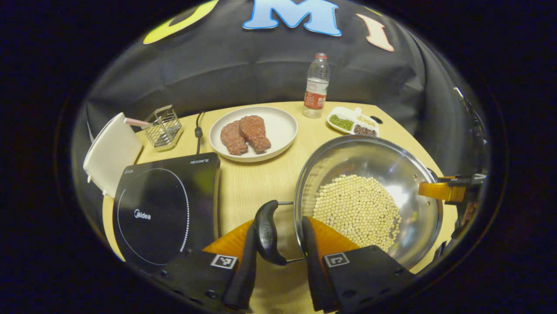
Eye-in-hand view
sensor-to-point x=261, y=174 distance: 25cm.
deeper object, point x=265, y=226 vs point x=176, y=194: Point x=176, y=194.
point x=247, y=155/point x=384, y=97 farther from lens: Point x=384, y=97.
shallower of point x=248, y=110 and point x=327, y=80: Point x=327, y=80.
